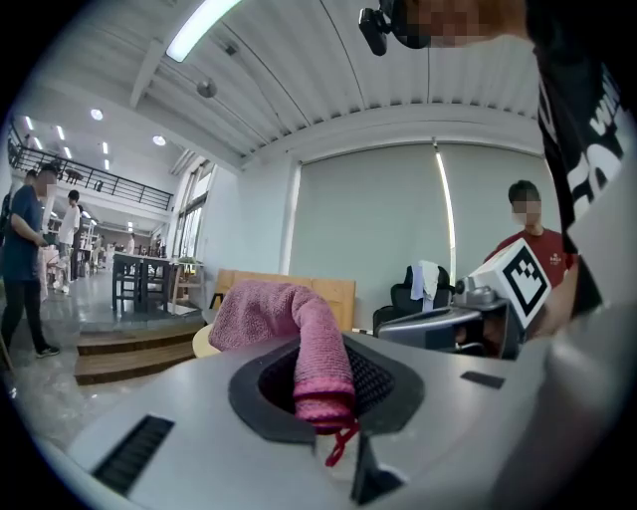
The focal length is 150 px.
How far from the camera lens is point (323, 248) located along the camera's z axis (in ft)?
5.504

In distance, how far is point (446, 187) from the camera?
46.69 inches

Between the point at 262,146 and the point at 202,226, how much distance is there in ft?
7.110

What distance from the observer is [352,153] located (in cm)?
167.3

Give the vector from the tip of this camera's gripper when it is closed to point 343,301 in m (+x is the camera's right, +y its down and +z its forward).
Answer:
(0.204, 0.355, 1.170)

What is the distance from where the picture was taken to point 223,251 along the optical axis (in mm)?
2253

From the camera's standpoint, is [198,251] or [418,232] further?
[198,251]

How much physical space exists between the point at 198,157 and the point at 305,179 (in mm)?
5281

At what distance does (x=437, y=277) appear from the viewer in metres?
0.915

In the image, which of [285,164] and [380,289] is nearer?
[380,289]

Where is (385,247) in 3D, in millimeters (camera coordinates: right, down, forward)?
(653, -76, 1415)

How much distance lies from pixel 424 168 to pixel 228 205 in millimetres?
2987

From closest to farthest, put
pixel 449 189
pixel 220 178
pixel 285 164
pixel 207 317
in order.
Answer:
pixel 449 189 < pixel 207 317 < pixel 285 164 < pixel 220 178

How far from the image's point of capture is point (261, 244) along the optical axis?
6.115 feet

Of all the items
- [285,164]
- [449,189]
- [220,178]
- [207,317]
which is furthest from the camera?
[220,178]

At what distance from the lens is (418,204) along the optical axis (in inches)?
51.46

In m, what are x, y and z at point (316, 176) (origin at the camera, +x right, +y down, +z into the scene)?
(-0.051, -1.043, 1.857)

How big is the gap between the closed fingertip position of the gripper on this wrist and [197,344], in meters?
0.736

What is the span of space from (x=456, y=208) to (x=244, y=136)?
9.543ft

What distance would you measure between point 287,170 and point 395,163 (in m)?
1.375

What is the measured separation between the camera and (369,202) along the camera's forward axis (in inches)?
59.86

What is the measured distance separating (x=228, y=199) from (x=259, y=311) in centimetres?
302.2

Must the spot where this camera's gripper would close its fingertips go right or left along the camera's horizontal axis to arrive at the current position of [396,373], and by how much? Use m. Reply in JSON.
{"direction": "right", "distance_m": 0.023}

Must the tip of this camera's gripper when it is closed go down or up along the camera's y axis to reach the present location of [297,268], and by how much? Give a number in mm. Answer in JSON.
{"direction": "down", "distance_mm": 107}

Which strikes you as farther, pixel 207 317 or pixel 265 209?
pixel 265 209

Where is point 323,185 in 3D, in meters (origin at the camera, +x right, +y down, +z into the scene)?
(0.052, -0.876, 1.787)

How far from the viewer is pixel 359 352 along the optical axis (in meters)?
0.070
